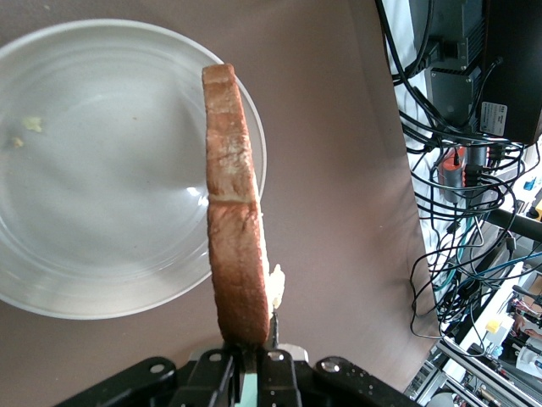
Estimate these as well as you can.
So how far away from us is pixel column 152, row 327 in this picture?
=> approx. 0.302 m
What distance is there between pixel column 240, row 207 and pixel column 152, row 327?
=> approx. 0.240 m
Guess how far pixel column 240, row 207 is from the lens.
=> approx. 0.114 m
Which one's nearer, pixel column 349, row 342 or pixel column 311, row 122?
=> pixel column 311, row 122
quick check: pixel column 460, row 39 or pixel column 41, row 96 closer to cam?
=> pixel column 41, row 96
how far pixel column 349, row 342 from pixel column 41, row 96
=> approx. 0.603 m
